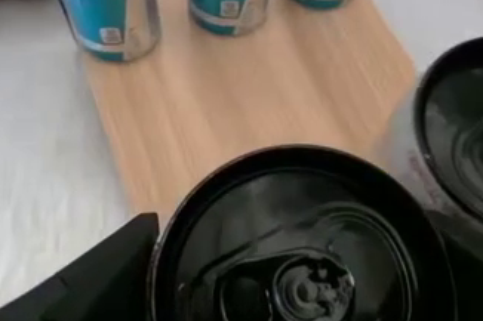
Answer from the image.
Please report the left/right offset of the light-brown shelf board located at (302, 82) from the gripper. Use inches.

1.1 in right

After a 3 in push forward along its pointing axis, is the end effector still shy of the light-brown shelf board?

yes

